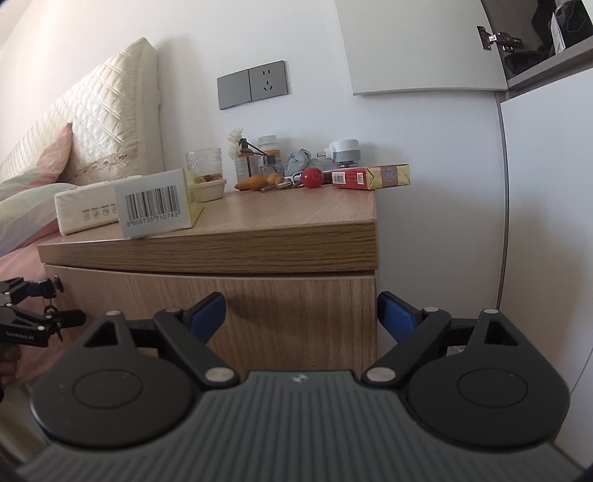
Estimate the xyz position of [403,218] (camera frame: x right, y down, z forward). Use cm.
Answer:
(21.9, -2.4, 55.9)

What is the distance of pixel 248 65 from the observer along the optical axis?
552 millimetres

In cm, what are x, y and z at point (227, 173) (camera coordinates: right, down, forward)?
(-16.9, -13.0, 61.3)

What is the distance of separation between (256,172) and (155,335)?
0.520m

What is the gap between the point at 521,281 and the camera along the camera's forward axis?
42.8 centimetres

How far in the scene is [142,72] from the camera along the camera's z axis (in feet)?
1.769

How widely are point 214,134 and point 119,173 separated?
255 millimetres

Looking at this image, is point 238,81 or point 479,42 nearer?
point 479,42

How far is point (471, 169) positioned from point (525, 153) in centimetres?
13.5

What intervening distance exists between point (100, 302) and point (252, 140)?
47.9 cm

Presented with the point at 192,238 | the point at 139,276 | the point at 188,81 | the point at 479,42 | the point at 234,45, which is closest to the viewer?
the point at 192,238

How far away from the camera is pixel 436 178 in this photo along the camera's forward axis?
0.521 metres

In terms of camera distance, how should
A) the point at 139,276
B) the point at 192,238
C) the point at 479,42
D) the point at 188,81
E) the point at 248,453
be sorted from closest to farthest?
the point at 248,453 < the point at 192,238 < the point at 139,276 < the point at 479,42 < the point at 188,81

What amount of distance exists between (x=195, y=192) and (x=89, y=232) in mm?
177

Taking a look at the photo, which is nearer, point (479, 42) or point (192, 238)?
point (192, 238)

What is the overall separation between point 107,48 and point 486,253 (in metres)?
1.305

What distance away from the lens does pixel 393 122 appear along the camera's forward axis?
0.515 m

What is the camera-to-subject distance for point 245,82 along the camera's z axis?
0.562m

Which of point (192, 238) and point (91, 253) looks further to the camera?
point (91, 253)

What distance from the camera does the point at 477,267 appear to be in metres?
0.540

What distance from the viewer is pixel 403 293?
1.963 feet

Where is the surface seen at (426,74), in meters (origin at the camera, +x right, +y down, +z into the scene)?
(0.253, -0.313, 0.450)

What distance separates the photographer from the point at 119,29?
0.595 m
